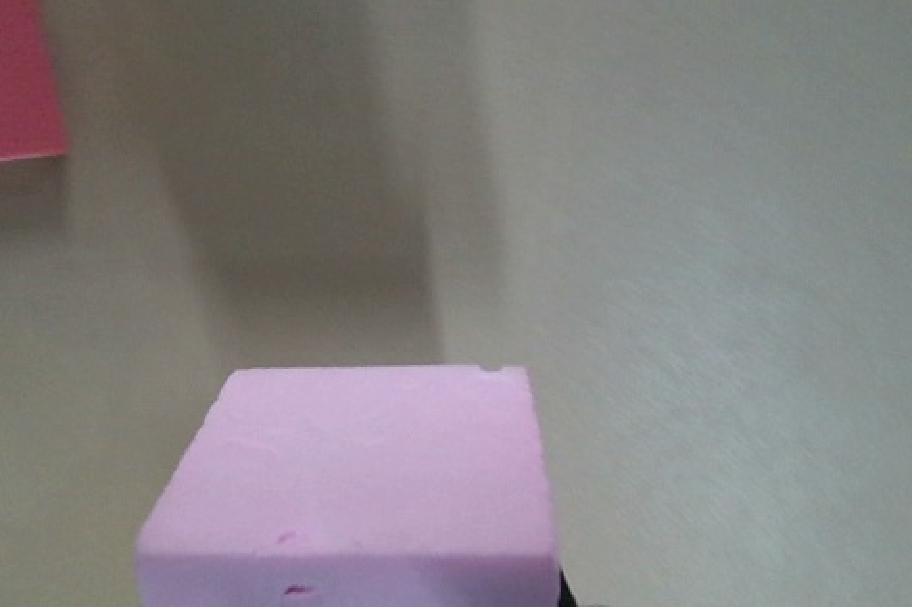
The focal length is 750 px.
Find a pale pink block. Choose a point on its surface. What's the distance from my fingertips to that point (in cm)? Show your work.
Where the fingertips would meet: pixel (372, 561), depth ≈ 16.4 cm
Pale pink block: pixel (346, 558), depth ≈ 10.6 cm
Ahead = object depth - fingertip depth = 10.6 - 16.4 = -5.8 cm
Right of the fingertips ≈ 0.0 cm
Down from the fingertips ≈ -2.1 cm
Straight-line distance = sqrt(ahead^2 + right^2 + down^2) = sqrt((-5.8)^2 + 0.0^2 + (-2.1)^2) = 6.2 cm
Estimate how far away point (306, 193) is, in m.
0.24
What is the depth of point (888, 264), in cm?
22.8
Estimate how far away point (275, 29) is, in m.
0.23
